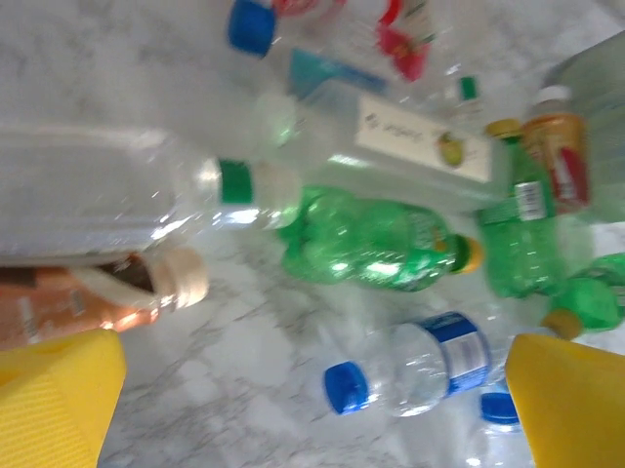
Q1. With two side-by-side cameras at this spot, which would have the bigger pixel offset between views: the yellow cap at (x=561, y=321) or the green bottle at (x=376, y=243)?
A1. The green bottle.

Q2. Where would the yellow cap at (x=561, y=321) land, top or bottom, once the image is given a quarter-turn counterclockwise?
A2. Top.

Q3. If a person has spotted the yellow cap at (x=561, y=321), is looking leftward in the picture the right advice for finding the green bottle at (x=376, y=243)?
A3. Yes.

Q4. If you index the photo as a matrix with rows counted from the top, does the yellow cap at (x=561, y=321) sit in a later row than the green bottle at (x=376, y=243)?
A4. Yes.

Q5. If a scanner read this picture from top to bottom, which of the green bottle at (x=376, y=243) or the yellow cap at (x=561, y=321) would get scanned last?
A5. The yellow cap.

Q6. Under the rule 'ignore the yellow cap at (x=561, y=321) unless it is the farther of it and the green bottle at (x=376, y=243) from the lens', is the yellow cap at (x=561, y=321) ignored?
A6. No.

